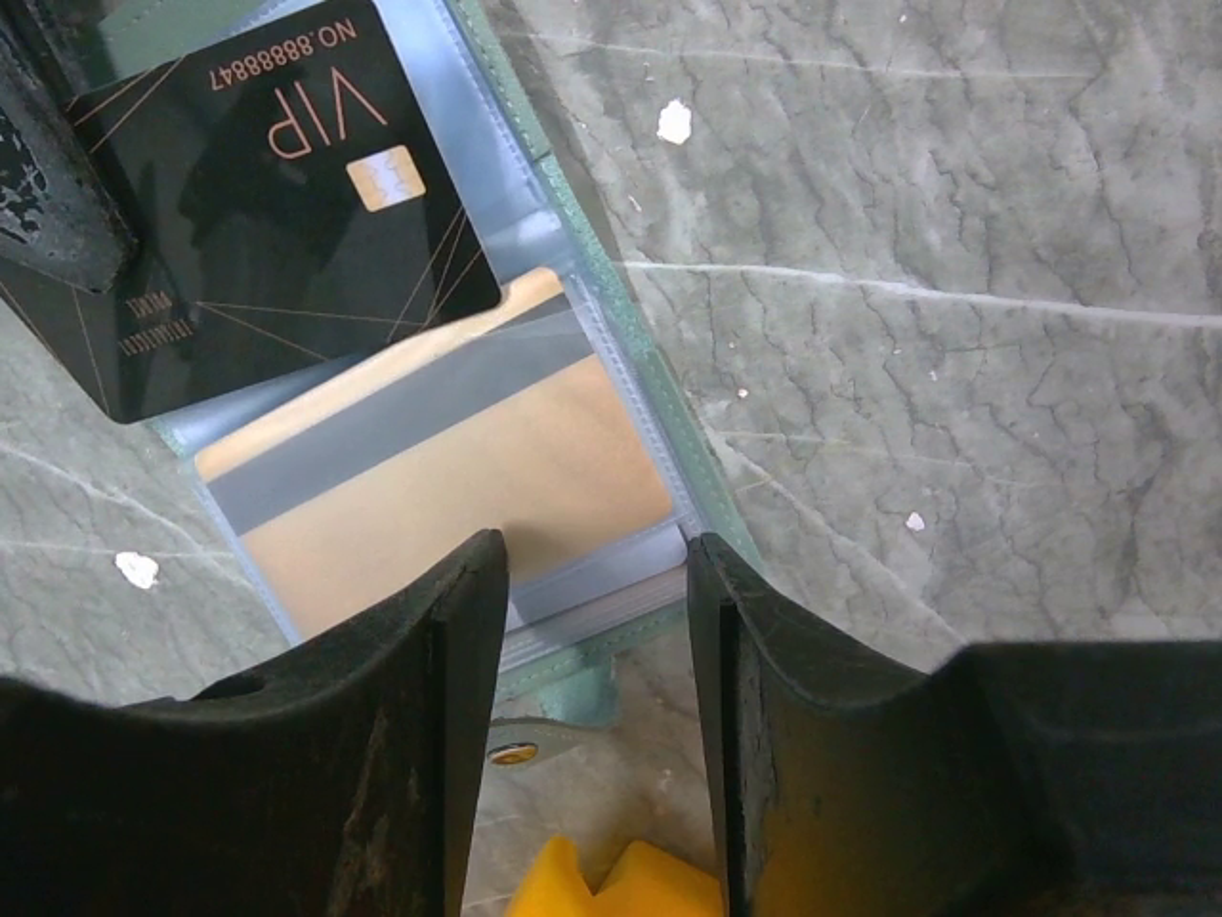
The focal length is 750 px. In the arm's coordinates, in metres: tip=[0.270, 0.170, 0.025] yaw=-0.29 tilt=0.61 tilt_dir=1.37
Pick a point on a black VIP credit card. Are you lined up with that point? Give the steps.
Black VIP credit card: pixel (270, 161)
Going straight down, the gripper lands at: (609, 536)
Gap right in the image ≈ -0.055 m
Gap up in the image ≈ 0.069 m
Image right, in the arm's axes = (cos(yaw), sin(yaw)) = (cos(-0.29), sin(-0.29)) = (0.958, -0.286)
Image up, in the arm's axes = (-sin(yaw), cos(yaw)) = (0.286, 0.958)
Move = gap right × image right + gap up × image up = -0.055 × (0.958, -0.286) + 0.069 × (0.286, 0.958) = (-0.033, 0.082) m
Goal = tip + move = (0.270, 0.170) + (-0.033, 0.082) = (0.237, 0.252) m
Length of the move = √((-0.033)² + 0.082²) = 0.088 m
Lined up (within 0.02 m)? 0.088 ≥ 0.02, so no
